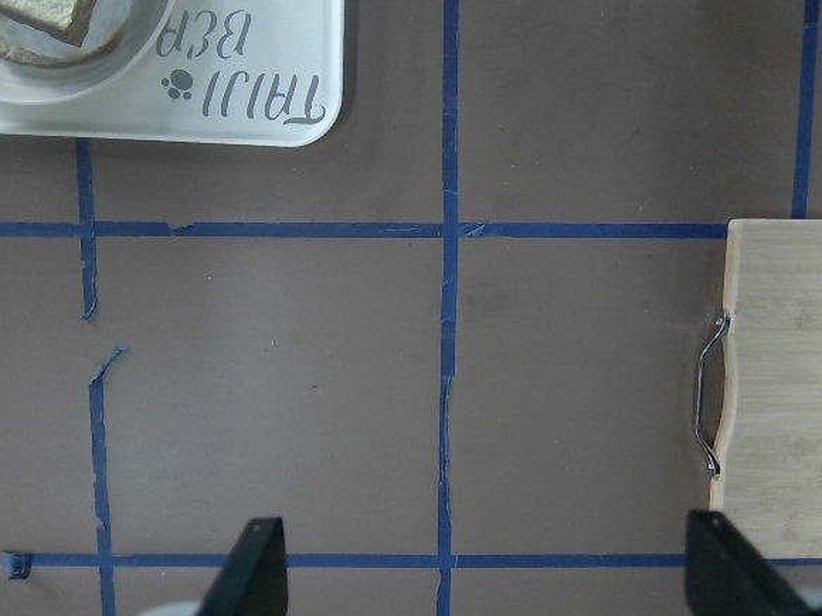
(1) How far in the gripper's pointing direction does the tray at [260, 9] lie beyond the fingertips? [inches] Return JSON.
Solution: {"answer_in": 11.3}
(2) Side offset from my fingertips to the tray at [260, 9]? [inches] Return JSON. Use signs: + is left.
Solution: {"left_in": 4.9}
